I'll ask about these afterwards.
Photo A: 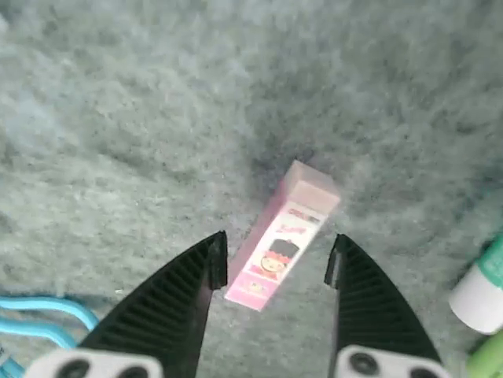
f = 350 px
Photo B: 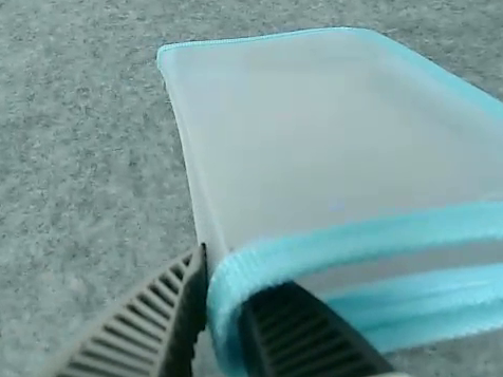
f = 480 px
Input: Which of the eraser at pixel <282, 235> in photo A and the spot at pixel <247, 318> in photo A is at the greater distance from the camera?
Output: spot at pixel <247, 318> in photo A
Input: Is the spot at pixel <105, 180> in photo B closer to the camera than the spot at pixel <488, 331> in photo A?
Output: no
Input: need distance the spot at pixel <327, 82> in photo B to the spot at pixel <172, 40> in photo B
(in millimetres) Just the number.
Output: 116
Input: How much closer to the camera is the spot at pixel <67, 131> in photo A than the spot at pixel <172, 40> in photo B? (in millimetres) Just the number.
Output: 189
